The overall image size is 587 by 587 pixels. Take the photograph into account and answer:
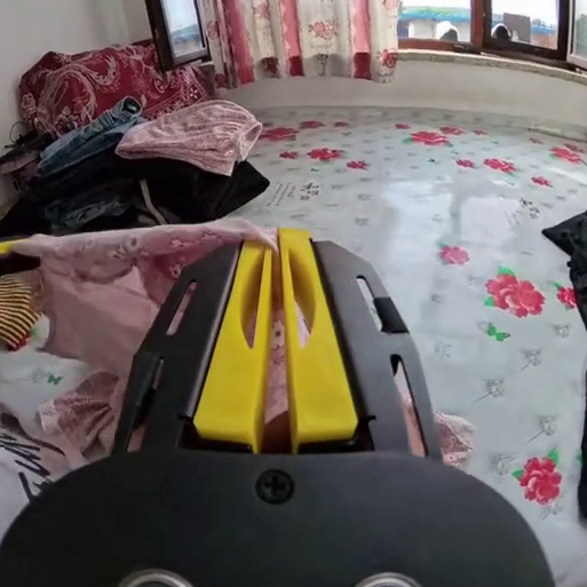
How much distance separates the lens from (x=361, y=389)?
7.0cm

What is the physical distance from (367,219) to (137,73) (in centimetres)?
128.9

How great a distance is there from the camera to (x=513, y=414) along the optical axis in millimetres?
435

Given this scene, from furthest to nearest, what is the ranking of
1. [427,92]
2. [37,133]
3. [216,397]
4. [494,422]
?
[427,92] > [37,133] > [494,422] > [216,397]

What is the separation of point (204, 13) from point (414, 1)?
118.1 cm

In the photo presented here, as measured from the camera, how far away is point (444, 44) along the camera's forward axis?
1316 millimetres

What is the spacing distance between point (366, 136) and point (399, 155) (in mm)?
234

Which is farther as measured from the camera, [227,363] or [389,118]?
[389,118]

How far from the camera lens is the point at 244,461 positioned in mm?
53

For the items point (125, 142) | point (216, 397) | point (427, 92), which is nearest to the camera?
point (216, 397)

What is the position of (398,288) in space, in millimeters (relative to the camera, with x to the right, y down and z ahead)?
(217, -5, 651)

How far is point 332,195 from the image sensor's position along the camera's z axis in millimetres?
946

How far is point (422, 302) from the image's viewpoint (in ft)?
2.03

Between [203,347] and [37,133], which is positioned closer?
[203,347]

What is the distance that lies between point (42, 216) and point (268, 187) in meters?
0.73

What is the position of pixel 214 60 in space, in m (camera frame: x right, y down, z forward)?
(-0.415, -1.268, 1.417)

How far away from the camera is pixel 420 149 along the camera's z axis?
3.834ft

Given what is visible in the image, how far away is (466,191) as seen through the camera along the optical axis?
91.4 cm

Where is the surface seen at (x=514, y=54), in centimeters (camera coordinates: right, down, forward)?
(129.3, -123.8, 122.8)

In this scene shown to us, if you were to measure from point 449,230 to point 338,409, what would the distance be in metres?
0.83

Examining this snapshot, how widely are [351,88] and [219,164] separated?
3.909 ft

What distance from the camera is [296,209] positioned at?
2.933 feet
